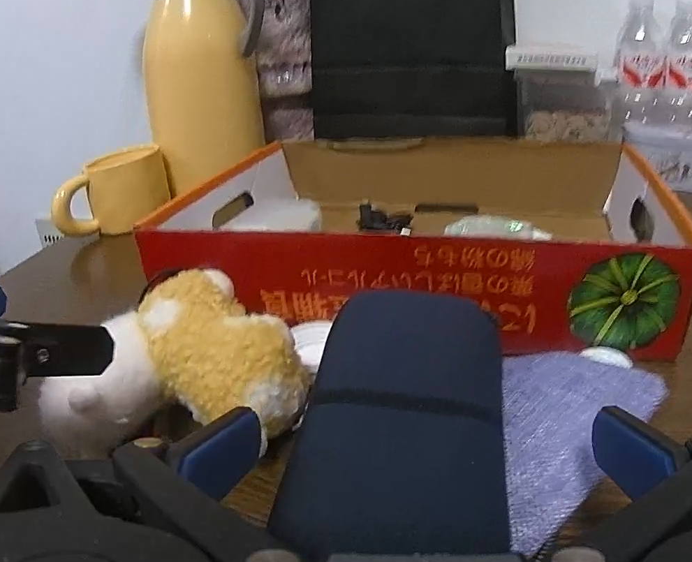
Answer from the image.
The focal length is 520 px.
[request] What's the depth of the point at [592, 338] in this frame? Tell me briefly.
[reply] 245 mm or so.
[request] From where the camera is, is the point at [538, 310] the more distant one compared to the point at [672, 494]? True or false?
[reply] true
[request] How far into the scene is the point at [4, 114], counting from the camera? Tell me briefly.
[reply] Depth: 1072 mm.
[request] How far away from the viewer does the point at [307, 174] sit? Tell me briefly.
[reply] About 485 mm.
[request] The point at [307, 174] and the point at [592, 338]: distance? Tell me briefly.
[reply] Estimated: 318 mm.
